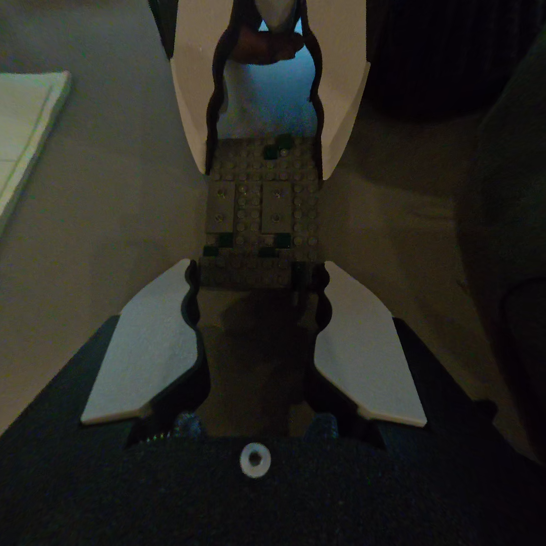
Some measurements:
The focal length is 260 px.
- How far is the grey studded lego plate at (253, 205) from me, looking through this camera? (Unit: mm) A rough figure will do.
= 152
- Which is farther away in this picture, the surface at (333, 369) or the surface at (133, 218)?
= surface at (133, 218)
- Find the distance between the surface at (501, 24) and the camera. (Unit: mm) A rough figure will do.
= 216
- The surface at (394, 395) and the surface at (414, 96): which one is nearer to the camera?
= surface at (394, 395)
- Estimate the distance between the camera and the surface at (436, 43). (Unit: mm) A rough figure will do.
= 211
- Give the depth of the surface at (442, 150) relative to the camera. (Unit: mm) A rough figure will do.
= 201
